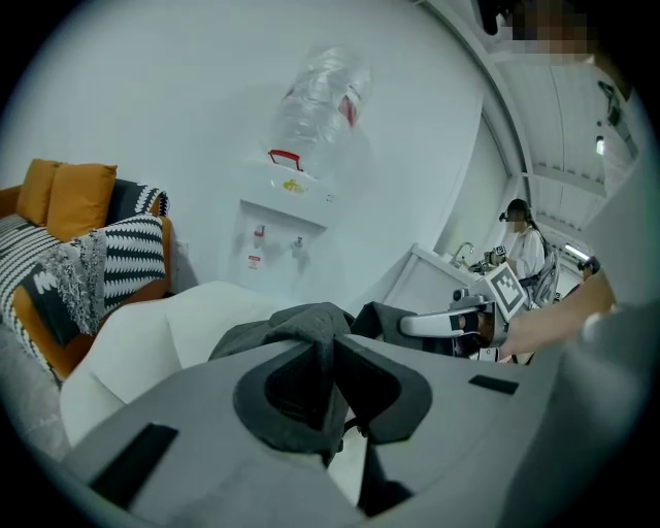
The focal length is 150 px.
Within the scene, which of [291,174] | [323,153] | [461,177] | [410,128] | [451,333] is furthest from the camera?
[461,177]

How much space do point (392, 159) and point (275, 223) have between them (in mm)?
727

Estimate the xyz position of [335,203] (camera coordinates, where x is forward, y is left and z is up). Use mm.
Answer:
(419, -19, 163)

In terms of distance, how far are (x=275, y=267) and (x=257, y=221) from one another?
0.526ft

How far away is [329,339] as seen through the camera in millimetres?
96

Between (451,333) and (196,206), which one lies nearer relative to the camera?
(451,333)

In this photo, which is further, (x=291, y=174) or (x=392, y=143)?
(x=392, y=143)

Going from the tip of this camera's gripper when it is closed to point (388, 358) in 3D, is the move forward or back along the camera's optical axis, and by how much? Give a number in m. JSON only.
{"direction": "back", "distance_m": 0.041}

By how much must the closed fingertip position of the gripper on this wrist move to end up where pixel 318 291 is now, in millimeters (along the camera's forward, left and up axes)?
(826, 73, -129)

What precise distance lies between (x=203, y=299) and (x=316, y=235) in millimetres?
351

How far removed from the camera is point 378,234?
0.890 m

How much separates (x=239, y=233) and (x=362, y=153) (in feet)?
2.196

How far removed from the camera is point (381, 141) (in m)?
0.654

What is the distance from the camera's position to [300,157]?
15.24 inches

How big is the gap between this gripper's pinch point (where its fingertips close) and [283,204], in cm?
35.7

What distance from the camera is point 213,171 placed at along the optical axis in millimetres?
510

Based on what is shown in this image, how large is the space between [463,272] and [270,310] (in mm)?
954

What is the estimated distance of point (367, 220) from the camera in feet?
2.714

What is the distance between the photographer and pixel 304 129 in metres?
0.342

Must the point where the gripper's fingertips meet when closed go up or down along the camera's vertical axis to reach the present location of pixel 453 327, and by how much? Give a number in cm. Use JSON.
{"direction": "down", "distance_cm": 2.4}

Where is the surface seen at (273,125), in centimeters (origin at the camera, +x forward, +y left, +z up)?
(35.0, 16.0, 39.8)

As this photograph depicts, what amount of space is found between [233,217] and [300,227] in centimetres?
18.3

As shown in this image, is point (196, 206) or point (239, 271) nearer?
point (239, 271)

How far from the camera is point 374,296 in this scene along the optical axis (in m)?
1.118

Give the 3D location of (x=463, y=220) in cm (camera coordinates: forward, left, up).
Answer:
(130.3, -142.1, 43.9)

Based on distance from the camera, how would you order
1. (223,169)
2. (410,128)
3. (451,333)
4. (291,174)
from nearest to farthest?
(451,333) < (291,174) < (223,169) < (410,128)

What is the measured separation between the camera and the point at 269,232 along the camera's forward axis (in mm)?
419
